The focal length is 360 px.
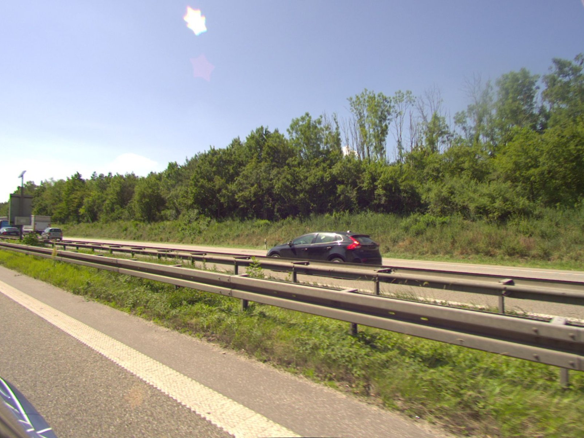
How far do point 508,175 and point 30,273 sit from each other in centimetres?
2829

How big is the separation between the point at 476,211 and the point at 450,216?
10.9 ft

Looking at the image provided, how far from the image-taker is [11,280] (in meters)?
10.5

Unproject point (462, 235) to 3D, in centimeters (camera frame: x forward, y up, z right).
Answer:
(2510, -115, 1189)

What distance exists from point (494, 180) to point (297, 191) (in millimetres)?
19084

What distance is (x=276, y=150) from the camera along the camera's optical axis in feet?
167

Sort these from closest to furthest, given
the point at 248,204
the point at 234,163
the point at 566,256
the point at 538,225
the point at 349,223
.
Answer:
the point at 566,256, the point at 538,225, the point at 349,223, the point at 248,204, the point at 234,163

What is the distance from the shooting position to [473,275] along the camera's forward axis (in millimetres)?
5549

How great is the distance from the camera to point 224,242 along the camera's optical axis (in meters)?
43.2

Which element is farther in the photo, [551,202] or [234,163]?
[234,163]

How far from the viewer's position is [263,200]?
44811mm

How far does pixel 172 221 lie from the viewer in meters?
59.1

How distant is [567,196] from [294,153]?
3339cm

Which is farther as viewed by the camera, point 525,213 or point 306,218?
point 306,218

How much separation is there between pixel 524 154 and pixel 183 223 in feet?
148

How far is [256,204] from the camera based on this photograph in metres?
45.8

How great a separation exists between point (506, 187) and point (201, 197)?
4060 centimetres

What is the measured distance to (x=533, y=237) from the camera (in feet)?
73.5

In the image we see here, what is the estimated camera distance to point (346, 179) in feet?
125

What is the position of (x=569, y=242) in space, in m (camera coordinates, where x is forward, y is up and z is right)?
(20.83, -1.34, 16.24)

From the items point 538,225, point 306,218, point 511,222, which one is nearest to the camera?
point 538,225

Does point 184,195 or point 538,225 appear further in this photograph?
point 184,195

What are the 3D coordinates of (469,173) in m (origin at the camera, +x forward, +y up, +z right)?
(31.12, 3.80, 15.41)
